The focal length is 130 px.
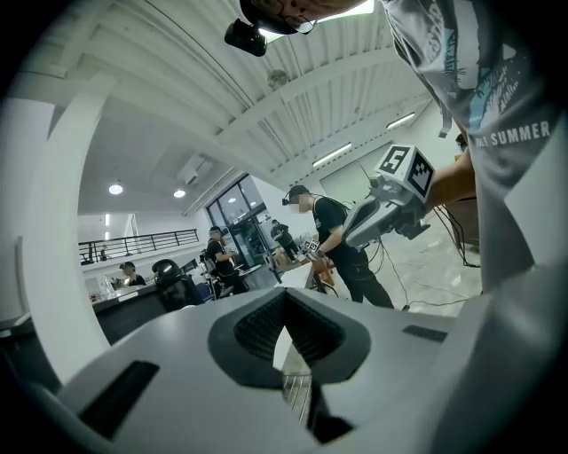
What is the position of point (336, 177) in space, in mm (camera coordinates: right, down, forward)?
(1941, -1633, 4481)

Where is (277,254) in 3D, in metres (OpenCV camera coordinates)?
(-0.190, 1.121, 4.611)

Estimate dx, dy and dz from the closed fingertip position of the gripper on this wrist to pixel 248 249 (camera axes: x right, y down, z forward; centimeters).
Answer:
(-152.3, 110.9, 556.7)

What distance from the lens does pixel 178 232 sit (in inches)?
215.59

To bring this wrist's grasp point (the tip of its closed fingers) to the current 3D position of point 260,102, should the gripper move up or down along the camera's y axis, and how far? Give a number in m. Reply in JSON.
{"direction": "up", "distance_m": 1.522}

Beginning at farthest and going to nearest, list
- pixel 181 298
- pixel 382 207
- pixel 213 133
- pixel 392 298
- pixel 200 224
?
pixel 200 224 → pixel 213 133 → pixel 392 298 → pixel 181 298 → pixel 382 207

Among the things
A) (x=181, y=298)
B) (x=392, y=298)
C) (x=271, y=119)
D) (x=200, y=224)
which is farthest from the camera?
(x=200, y=224)

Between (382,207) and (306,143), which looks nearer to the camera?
(382,207)

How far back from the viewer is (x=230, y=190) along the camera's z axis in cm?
603.9

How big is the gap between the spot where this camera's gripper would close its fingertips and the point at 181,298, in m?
1.16

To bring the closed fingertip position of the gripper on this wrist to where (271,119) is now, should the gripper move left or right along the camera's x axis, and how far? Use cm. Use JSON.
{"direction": "left", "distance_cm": 17.7}

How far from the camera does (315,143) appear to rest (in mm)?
2805

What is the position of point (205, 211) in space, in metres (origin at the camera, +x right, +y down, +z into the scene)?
(-4.053, -0.610, 6.444)

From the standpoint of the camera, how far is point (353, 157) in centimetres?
410.4

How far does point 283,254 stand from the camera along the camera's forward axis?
4.48 m

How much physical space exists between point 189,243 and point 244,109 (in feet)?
21.50

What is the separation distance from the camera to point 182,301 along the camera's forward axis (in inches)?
31.19

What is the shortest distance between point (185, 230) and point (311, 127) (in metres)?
6.90

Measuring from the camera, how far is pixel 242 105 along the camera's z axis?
4.167ft

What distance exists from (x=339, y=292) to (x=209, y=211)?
6.80 m

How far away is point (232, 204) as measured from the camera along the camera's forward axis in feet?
19.64

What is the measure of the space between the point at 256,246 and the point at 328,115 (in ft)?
16.40

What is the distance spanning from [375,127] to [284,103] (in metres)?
3.29

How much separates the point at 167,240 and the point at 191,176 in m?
3.06

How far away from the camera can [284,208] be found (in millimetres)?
4891

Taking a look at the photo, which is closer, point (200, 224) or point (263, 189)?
point (263, 189)

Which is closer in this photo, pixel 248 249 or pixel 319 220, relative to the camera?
pixel 319 220
